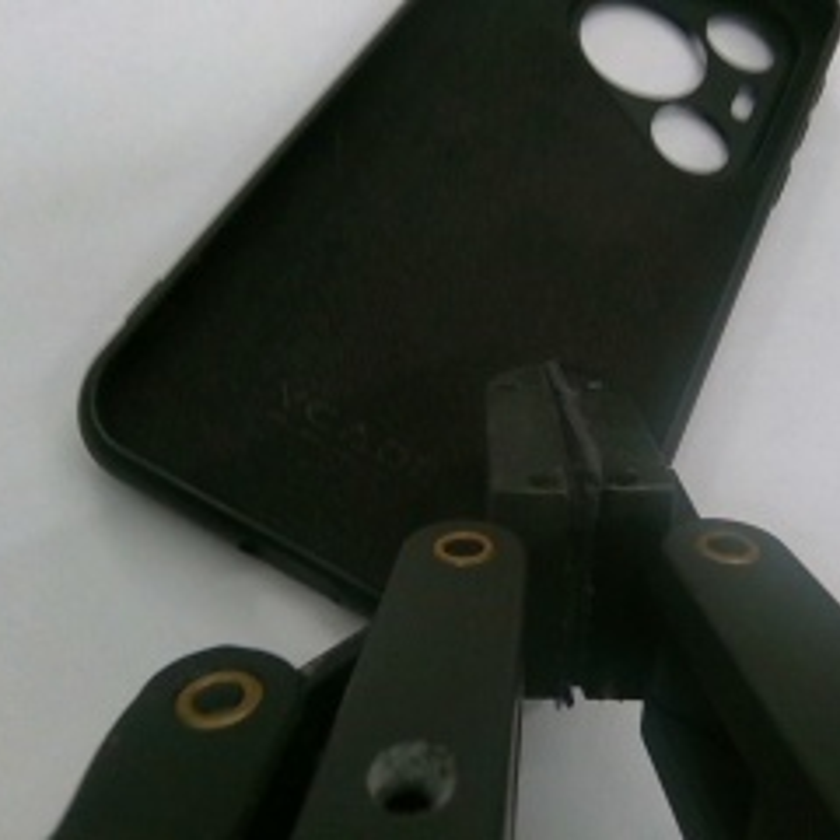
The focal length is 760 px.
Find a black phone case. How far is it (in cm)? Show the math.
Position in the image: (467, 236)
Edges: (319, 102), (681, 422)
Size in the image = sqrt((681 - 319)^2 + (422 - 102)^2) = 483 px
Physical size ≈ 8.4 cm
Distance = focal length * physical size / size in the image = 760 * 8.4 / 483 = 13.2 cm
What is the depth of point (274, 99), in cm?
14.1
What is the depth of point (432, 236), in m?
0.132
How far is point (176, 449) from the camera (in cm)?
10.8
